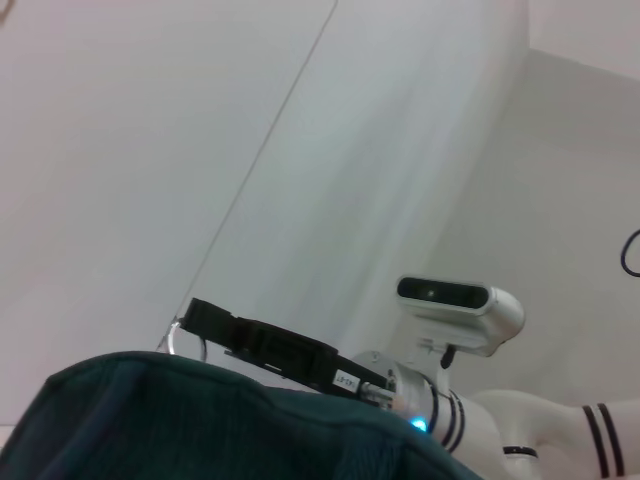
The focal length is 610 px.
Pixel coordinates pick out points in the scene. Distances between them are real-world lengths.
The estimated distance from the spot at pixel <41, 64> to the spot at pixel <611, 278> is 161 cm.
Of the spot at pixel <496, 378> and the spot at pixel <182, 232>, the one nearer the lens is the spot at pixel <182, 232>.
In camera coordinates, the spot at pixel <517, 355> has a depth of 170 cm.
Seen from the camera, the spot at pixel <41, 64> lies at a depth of 46 cm.
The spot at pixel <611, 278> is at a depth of 168 cm.
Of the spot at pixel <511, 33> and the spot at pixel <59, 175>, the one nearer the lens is the spot at pixel <59, 175>.
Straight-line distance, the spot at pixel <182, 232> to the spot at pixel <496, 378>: 126 cm.
